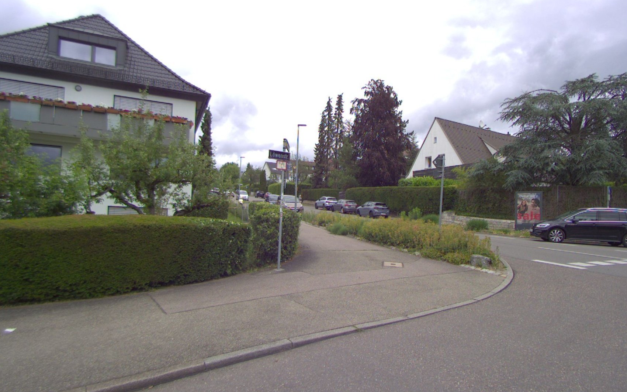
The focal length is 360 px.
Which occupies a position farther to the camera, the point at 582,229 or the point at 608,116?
the point at 608,116

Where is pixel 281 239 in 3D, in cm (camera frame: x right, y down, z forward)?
(-80, 108, 927)

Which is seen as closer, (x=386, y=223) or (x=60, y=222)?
(x=60, y=222)

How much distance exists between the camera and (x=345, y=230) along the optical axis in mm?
16582

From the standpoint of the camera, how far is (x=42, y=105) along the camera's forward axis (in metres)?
16.4

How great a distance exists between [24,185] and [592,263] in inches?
570

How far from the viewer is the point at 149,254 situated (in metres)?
6.43

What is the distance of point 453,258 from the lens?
9732mm

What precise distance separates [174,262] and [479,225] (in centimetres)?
1986

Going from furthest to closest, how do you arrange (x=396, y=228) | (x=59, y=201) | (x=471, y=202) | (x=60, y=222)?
(x=471, y=202) > (x=396, y=228) > (x=59, y=201) > (x=60, y=222)

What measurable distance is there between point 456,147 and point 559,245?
93.4 feet

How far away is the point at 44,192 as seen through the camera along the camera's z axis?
25.2 ft

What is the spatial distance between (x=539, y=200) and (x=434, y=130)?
19.5 metres

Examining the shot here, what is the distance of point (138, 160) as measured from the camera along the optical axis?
903 cm

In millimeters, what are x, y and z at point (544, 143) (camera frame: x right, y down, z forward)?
(14853, -3206, 23198)

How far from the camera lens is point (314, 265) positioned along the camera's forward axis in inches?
328

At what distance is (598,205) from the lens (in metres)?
22.9

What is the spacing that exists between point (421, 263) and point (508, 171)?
1942 cm

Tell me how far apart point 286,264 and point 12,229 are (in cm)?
491

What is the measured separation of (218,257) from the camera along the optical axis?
7391mm

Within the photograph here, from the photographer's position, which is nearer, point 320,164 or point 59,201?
point 59,201

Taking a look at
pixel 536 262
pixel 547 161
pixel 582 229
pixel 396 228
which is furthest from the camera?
pixel 547 161

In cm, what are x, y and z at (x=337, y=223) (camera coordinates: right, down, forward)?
(116, 125, 1719)
